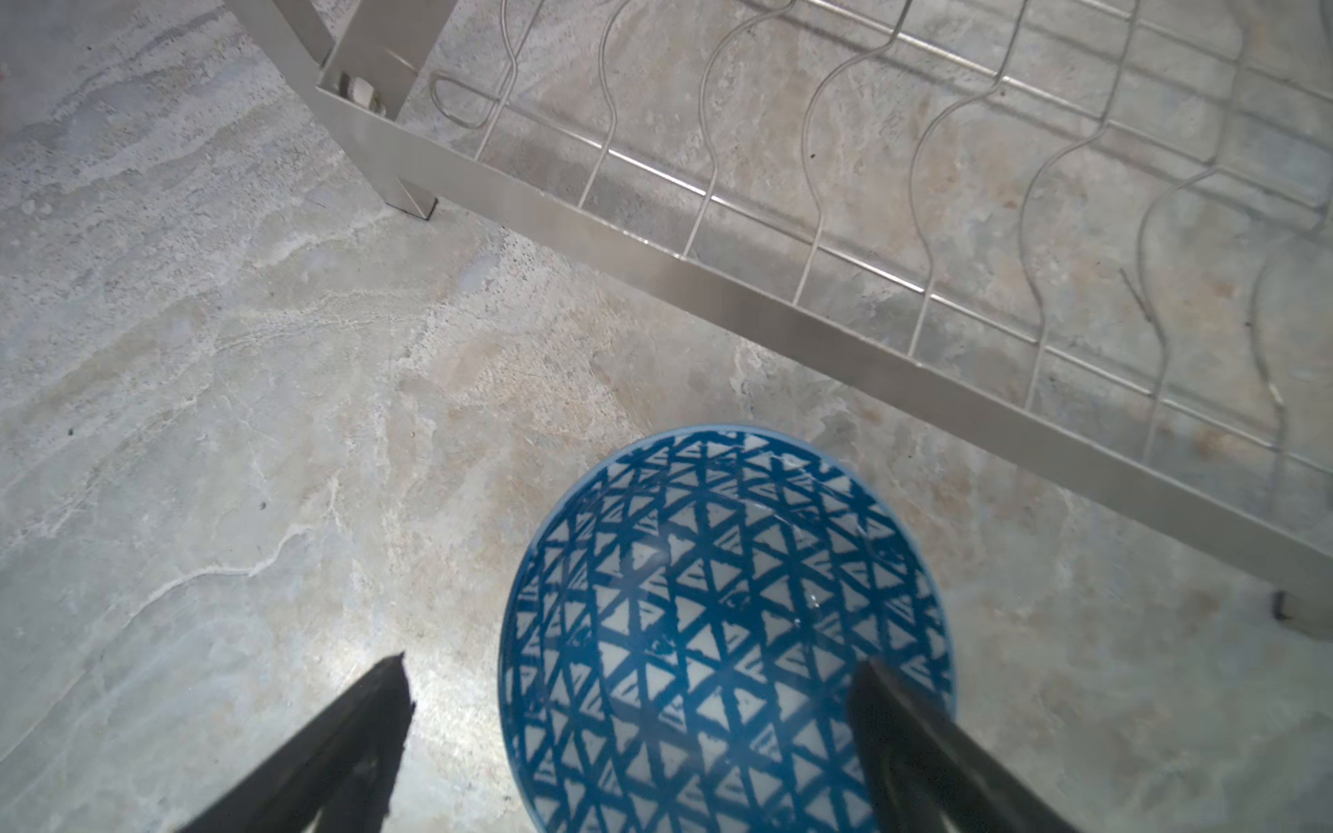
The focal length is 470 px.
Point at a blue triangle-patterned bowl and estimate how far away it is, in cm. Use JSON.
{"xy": [719, 570], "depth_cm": 17.1}
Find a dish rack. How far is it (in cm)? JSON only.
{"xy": [997, 206], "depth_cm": 19.9}
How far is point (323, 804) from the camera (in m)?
0.066
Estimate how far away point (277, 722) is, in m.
0.169
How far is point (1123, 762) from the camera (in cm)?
16.8
